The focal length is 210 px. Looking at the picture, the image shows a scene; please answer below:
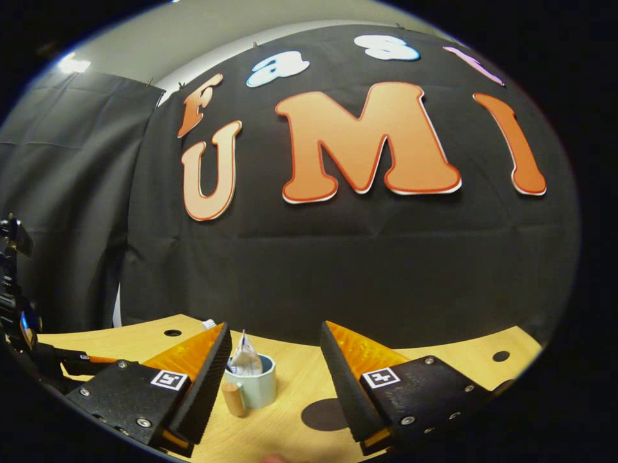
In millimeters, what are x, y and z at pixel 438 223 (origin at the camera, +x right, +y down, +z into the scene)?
(233, -18, 314)

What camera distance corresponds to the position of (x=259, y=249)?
1.503ft

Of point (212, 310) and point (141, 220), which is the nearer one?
point (212, 310)

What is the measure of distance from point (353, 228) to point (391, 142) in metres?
0.20

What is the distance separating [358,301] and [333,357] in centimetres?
29.3

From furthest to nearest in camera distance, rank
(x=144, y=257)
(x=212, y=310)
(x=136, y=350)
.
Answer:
(x=144, y=257), (x=212, y=310), (x=136, y=350)

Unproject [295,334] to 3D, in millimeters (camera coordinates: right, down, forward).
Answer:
(-23, 272, 427)

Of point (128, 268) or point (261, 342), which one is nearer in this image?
point (261, 342)

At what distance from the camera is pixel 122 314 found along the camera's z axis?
519 mm

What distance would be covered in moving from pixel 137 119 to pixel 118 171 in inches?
14.16

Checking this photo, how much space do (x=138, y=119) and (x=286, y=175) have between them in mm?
924

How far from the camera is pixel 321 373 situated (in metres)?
0.30

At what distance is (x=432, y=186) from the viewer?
312mm

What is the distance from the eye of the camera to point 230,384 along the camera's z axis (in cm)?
17.1

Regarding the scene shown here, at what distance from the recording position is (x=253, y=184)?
1.508 feet

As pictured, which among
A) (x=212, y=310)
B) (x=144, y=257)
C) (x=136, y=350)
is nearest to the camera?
(x=136, y=350)

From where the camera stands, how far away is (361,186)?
0.36 metres

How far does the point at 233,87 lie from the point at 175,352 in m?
0.80

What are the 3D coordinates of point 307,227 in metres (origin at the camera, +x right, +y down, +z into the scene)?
(-0.003, -0.009, 0.411)

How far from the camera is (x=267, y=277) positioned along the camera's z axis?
0.45 metres

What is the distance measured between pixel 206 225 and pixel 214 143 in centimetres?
28.6

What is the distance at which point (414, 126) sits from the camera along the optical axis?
12.25 inches

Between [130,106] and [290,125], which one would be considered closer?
[290,125]
